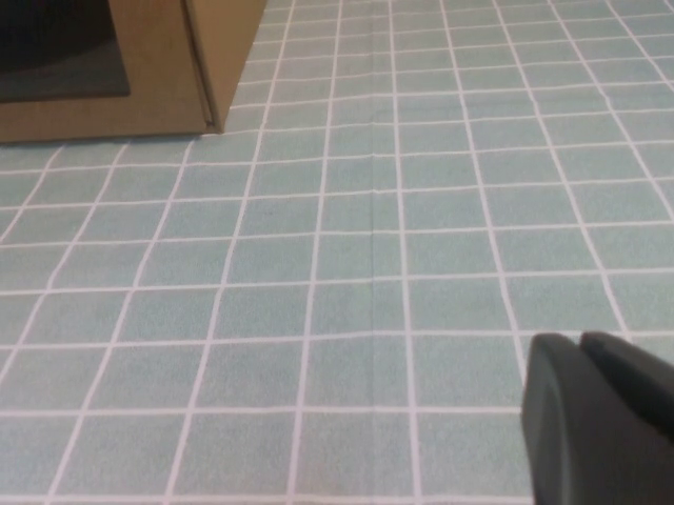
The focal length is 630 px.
1. Is the spot at (199, 315) in excess of 590 mm from the lens? Yes or no?
No
2. Estimate depth: the spot at (364, 400). Measure in mm. Roughly is fine. Just the number.
272
3. Depth of the spot at (145, 234) from the viewer, in mm? Roughly is fine. Just the number.
376
4. If you measured straight from the spot at (37, 412) to the spot at (582, 192) with a ruler, what would you get, in mm? Roughly is fine. Just the number.
308
5. what is distance of the spot at (37, 412) to the camera
Measure in mm. Roughly is fine. Just the number.
284
6. The spot at (582, 192): more than 200 mm from the lens or not? Yes or no?
Yes
